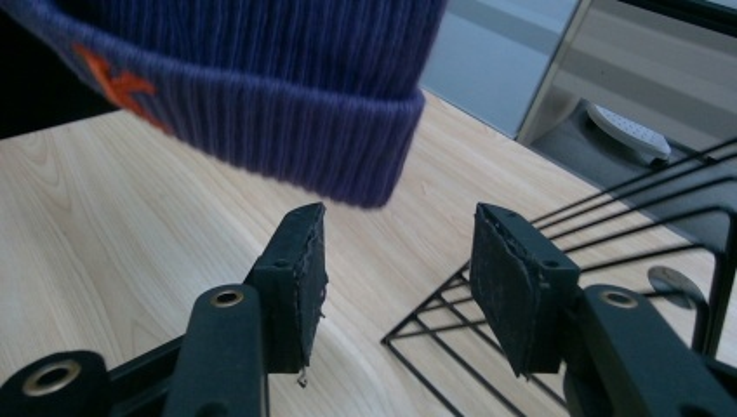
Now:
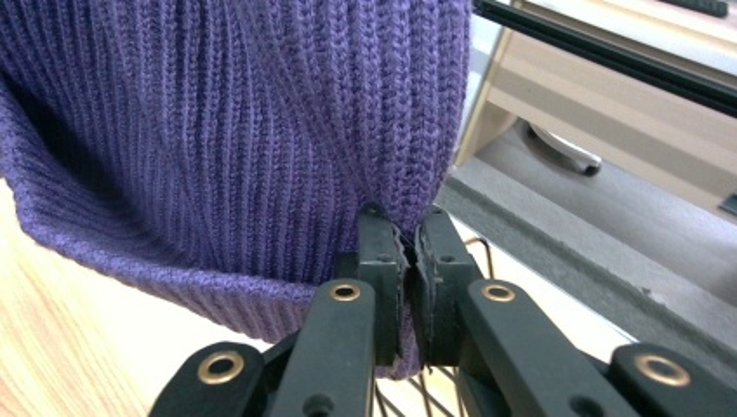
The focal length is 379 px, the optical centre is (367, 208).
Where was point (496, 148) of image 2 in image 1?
[552, 139]
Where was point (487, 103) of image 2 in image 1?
[552, 87]
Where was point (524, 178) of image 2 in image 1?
[584, 168]
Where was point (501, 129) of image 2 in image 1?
[559, 119]
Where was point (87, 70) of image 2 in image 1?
out of view
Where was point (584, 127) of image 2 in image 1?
[666, 111]
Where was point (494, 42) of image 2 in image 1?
[567, 21]
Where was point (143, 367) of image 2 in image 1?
hidden
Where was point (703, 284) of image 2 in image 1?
out of view
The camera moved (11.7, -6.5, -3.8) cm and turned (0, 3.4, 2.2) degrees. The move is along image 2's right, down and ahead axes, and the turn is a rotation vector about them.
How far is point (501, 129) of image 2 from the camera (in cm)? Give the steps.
In image 1: (559, 119)
Lens distortion: small
Corrected for the turn = (559, 119) rotated by (0, -3.4, -2.2) degrees = (528, 115)
Shift in x = 528 - 501 = 27 px
Pixels from centre = 528 - 367 = 161 px
Depth = (focal length * move right - pixels from centre * move ahead) / shift = (379 * 11.7 - 161 * (-3.8)) / 27 = (4434.3 - (-611.8)) / 27 = 5046.1 / 27 = 186.9 cm
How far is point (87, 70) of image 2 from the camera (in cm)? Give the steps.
In image 1: out of view, so can't triangulate
Depth by eye ≈ 16.0 cm
